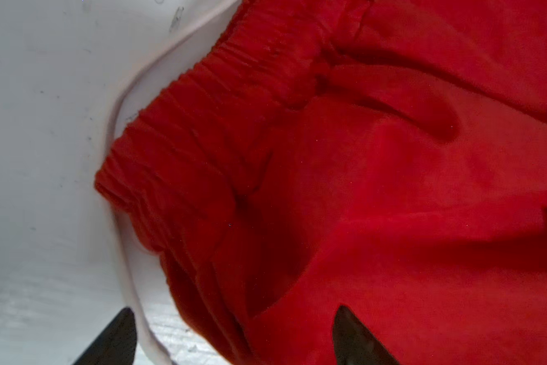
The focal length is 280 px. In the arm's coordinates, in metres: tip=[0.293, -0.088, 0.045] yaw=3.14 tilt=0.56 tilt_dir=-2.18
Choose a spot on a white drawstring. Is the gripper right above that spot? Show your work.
White drawstring: at (124, 87)
Going straight down, the gripper lands at: (214, 295)
Error right in the picture: about -0.034 m
Error up in the picture: about 0.079 m
Picture right, in the arm's axes = (cos(yaw), sin(yaw)) = (cos(3.14), sin(3.14)) = (-1.000, 0.002)
Picture up, in the arm's axes = (-sin(yaw), cos(yaw)) = (-0.002, -1.000)
Move = error right * picture right + error up * picture up = -0.034 * (-1.000, 0.002) + 0.079 * (-0.002, -1.000) = (0.034, -0.079) m
New position = tip + move = (0.293, -0.088) + (0.034, -0.079) = (0.327, -0.167) m
Distance to move = sqrt(0.034^2 + (-0.079)^2) = 0.086 m
Lined up (within 0.02 m)? 0.086 >= 0.02, so no
